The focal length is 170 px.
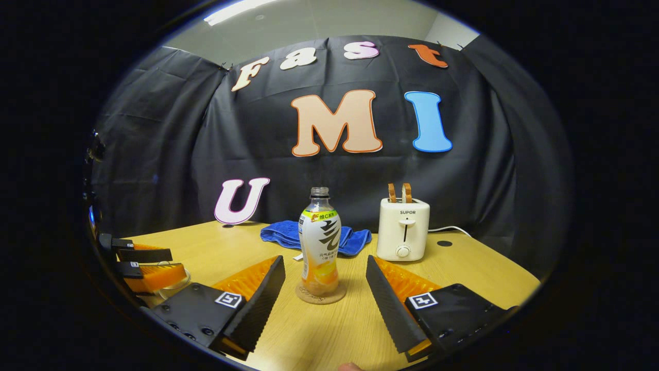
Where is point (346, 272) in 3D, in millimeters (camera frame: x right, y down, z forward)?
(37, 221, 339)

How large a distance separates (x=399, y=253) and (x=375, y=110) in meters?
0.605

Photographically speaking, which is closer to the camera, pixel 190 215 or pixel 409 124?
pixel 409 124

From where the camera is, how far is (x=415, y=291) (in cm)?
7.6

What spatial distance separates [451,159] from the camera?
1.656 ft

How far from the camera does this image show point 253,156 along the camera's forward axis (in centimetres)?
75.7

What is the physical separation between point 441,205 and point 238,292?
67.8 cm

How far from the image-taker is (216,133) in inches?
30.40

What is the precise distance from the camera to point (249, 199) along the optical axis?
2.410ft

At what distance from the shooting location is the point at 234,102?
75.6 centimetres

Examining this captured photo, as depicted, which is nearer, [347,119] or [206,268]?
[206,268]

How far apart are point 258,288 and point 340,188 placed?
23.60 inches

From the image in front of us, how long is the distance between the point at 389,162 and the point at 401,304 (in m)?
0.601

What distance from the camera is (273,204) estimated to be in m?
0.748

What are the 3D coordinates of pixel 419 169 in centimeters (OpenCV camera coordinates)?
(34.0, -8.5, 56.2)

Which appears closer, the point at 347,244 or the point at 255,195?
the point at 347,244

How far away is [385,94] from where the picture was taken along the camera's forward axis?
0.569m
